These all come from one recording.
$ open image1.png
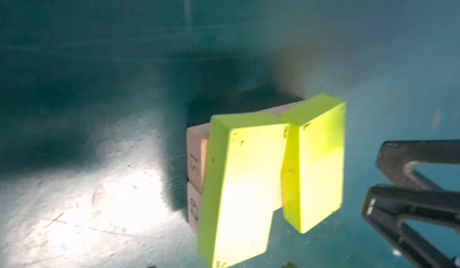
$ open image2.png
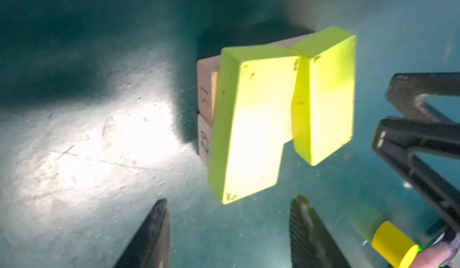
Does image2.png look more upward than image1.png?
no
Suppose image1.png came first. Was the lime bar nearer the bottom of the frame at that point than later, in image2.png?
yes
